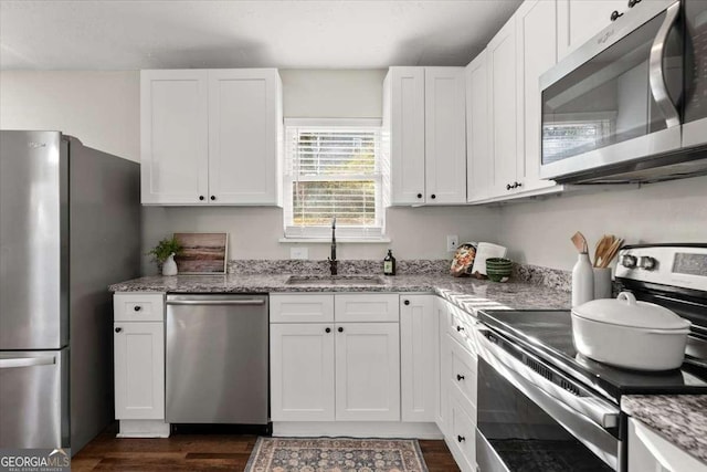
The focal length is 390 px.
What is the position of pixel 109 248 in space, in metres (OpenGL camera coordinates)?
(-1.55, -0.08, -2.46)

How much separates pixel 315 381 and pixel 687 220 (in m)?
1.89

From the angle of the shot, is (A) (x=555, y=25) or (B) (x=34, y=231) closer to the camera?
(A) (x=555, y=25)

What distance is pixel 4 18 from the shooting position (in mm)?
2209

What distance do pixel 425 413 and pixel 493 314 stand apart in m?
1.08

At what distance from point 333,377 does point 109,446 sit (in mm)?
1346

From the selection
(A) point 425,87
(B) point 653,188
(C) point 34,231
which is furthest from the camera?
(A) point 425,87

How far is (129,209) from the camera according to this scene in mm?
2715

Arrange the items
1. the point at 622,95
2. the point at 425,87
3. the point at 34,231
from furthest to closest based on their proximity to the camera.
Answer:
the point at 425,87
the point at 34,231
the point at 622,95

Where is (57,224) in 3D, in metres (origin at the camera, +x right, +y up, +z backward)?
(-1.54, 0.06, -2.02)

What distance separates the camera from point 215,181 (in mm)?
2609

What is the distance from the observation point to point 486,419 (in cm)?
146

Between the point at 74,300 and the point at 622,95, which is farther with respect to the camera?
the point at 74,300

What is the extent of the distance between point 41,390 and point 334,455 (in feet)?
5.18

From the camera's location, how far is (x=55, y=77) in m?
2.91

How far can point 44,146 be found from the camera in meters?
2.01

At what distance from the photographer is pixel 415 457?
6.93 ft

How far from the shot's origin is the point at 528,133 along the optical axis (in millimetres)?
1789

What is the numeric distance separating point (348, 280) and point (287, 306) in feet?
2.04

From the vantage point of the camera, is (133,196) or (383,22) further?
(133,196)

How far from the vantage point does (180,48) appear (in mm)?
2561

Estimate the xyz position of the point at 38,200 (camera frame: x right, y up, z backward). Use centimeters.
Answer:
(-164, 18, -201)

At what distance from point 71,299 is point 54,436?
28.1 inches
